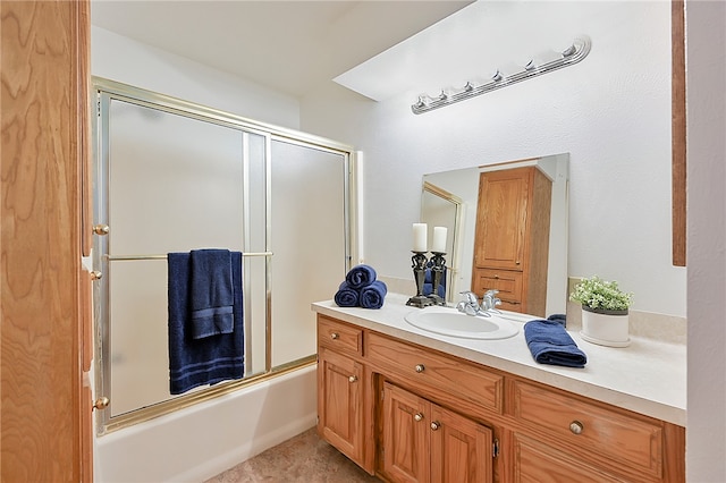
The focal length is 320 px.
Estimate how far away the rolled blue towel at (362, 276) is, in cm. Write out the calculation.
Edges: (345, 276), (376, 276)
Actual size ~ 17.4 cm
Size in pixels = 376 - 345 = 31 px
Distance from the camera = focal length * actual size / size in pixels = 320 * 17.4 / 31 = 179.6 cm
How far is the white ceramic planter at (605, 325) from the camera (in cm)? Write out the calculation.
Edges: (581, 327), (629, 327)
Actual size ~ 17.1 cm
Size in pixels = 629 - 581 = 48 px
Distance from the camera = focal length * actual size / size in pixels = 320 * 17.1 / 48 = 114.0 cm
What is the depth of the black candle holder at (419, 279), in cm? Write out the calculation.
Edges: (425, 252), (418, 307)
Actual size ~ 31.7 cm
Size in pixels = sqrt((425 - 418)**2 + (307 - 252)**2) = 55 px
Distance from the camera = focal length * actual size / size in pixels = 320 * 31.7 / 55 = 184.4 cm
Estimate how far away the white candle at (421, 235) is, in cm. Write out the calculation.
Edges: (420, 222), (420, 252)
Actual size ~ 17.0 cm
Size in pixels = 252 - 222 = 30 px
Distance from the camera = focal length * actual size / size in pixels = 320 * 17.0 / 30 = 181.3 cm
